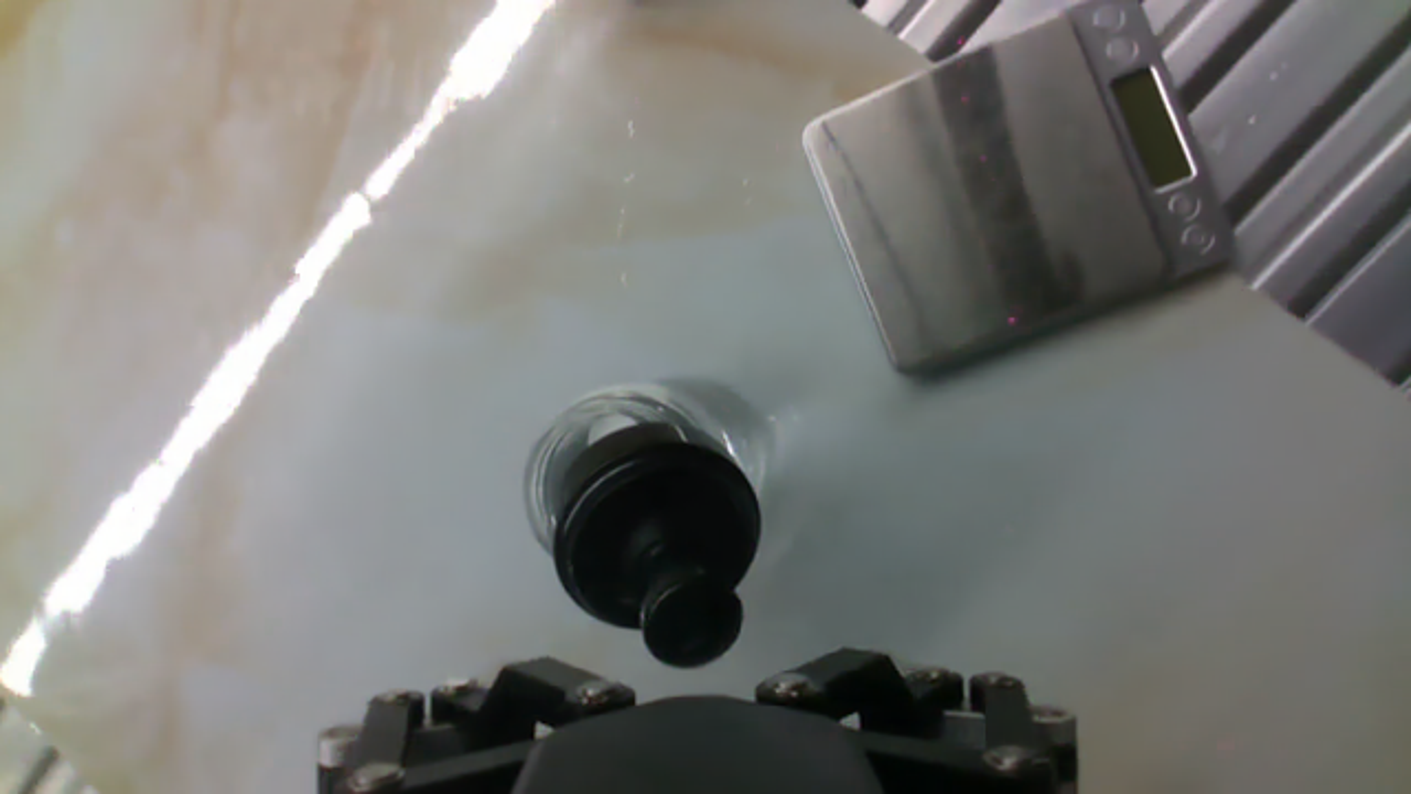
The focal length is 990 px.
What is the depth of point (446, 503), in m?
0.44
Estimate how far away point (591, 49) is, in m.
0.42
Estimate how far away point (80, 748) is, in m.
0.50
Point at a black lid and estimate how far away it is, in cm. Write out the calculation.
Position in the image: (658, 530)
Endpoints: (637, 628), (677, 433)
Size in the image = sqrt((677 - 637)**2 + (628 - 433)**2) = 199 px
Real size ~ 5.9 cm
Depth = focal length * real size / size in the image = 990 * 5.9 / 199 = 29.4 cm
